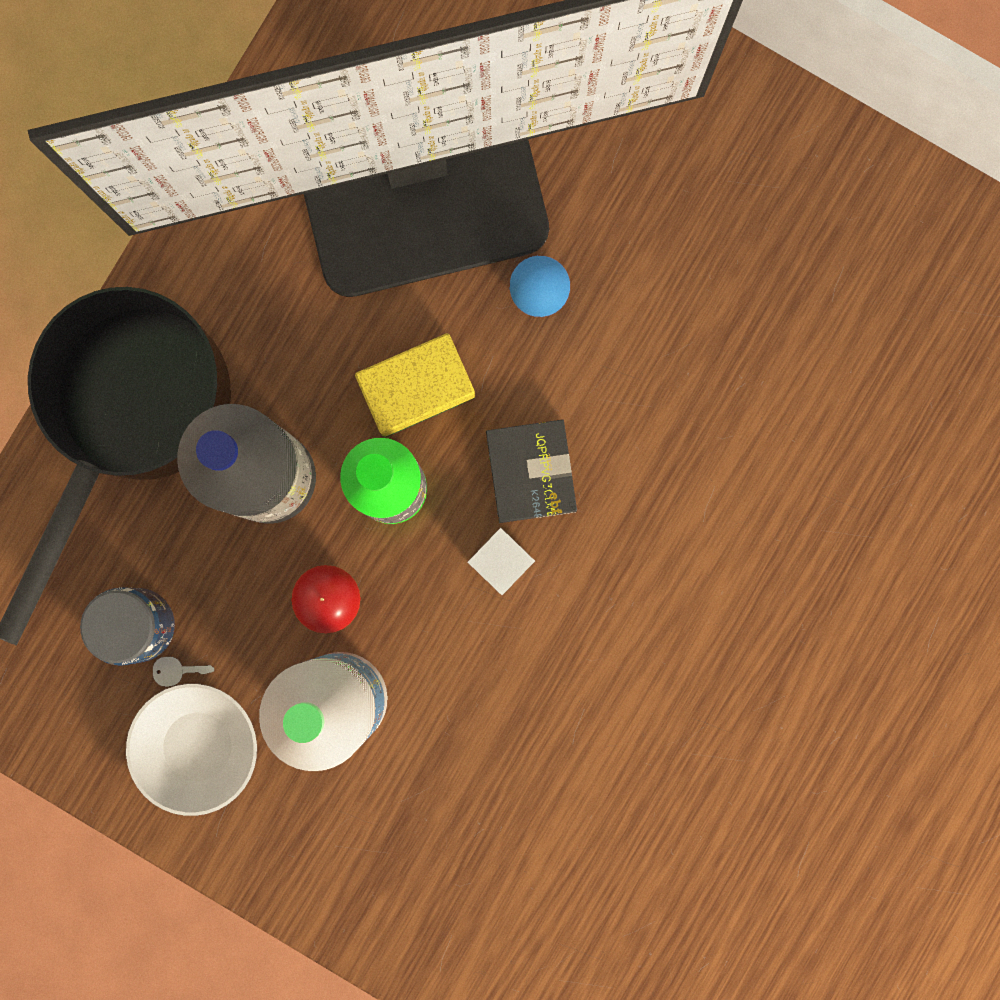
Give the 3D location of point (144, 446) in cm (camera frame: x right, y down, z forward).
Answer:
(-33.6, -5.1, 164.3)

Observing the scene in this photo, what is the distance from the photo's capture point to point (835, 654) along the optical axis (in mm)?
1635

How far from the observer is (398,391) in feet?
5.28

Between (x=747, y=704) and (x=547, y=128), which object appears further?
(x=747, y=704)

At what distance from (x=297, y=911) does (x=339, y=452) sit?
0.43 metres

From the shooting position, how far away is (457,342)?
5.419 ft

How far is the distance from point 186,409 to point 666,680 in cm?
52.0

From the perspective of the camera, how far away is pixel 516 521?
5.388 ft

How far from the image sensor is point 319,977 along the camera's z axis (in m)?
2.53

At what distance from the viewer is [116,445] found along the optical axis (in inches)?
64.68

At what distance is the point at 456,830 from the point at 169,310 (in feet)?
1.82

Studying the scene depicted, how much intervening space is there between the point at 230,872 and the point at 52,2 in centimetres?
153.0

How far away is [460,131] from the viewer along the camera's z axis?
57.90 inches

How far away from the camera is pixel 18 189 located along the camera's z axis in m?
2.59

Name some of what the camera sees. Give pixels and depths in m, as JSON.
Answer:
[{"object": "jar", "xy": [127, 625], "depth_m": 1.540}, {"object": "bottle", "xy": [383, 481], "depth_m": 1.429}]

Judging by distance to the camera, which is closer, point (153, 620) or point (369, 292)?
point (153, 620)

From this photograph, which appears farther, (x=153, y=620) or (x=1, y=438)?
(x=1, y=438)

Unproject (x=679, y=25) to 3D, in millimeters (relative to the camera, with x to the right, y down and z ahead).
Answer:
(137, -362, 1324)
